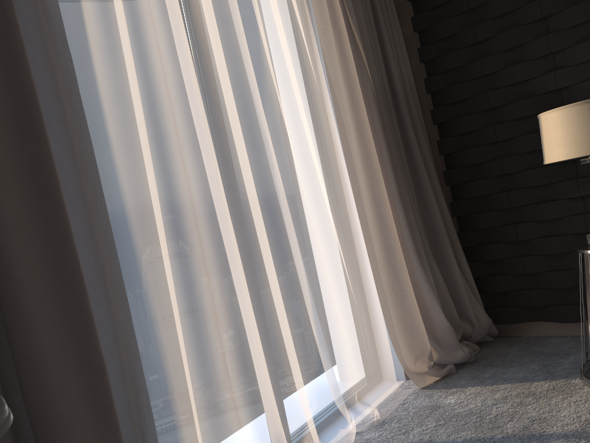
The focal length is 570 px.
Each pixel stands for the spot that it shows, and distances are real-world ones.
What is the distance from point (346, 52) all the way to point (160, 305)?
1768 millimetres

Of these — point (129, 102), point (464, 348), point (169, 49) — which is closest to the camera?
point (129, 102)

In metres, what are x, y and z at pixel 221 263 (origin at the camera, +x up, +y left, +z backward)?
(-0.15, 0.26, -2.03)

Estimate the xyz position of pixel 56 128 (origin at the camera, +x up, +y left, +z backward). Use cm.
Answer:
(24, 62, -153)

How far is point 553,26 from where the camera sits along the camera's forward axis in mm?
2940

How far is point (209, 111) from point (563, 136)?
1474 mm

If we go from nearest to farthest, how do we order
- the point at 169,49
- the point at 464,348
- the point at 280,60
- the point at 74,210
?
the point at 74,210, the point at 169,49, the point at 280,60, the point at 464,348

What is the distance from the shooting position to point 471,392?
2.70m

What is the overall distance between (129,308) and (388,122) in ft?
6.49

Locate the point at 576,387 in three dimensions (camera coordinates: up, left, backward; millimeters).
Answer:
(-747, -1258, -2456)

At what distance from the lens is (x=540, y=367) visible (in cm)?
280

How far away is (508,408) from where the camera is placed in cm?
242

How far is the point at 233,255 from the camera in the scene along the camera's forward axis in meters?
2.03

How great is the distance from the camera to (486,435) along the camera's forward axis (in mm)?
2222

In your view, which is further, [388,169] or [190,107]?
[388,169]

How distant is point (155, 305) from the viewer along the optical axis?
1.77 m

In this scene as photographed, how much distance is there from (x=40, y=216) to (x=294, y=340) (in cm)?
123

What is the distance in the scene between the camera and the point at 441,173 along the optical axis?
362cm

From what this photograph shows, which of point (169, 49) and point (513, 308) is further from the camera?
point (513, 308)

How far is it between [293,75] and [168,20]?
708 mm

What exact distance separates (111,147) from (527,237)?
7.89ft

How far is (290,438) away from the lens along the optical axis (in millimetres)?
2201

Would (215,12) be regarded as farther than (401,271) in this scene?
No
